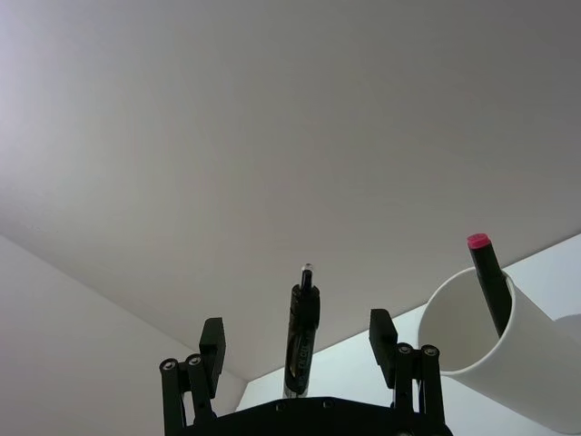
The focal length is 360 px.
- Which is at a greater distance from the camera, pixel (530,48) or the pen at (301,337)?
- pixel (530,48)
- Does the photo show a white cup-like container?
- Yes, it does.
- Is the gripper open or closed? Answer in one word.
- Open
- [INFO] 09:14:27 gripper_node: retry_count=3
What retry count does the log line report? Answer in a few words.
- 3 retries
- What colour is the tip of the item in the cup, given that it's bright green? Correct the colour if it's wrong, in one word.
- Pink
